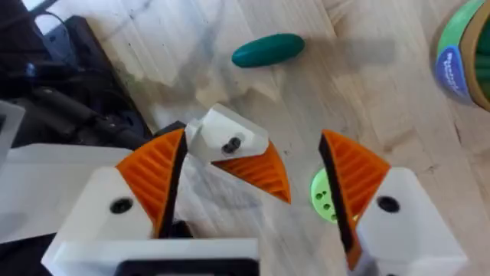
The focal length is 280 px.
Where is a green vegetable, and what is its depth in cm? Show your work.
Location: (267, 50)
Endpoints: (231, 59), (305, 41)
Apparent size = √((305 − 231)² + (59 − 41)²) = 76 px
Actual size ≈ 9.0 cm
Distance = focal length × actual size ÷ apparent size = 280 × 9.0 ÷ 76 = 33.2 cm
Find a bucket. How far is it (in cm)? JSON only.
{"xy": [463, 53], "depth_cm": 24.9}
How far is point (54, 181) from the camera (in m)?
0.161
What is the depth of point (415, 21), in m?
0.322
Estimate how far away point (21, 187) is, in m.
0.147
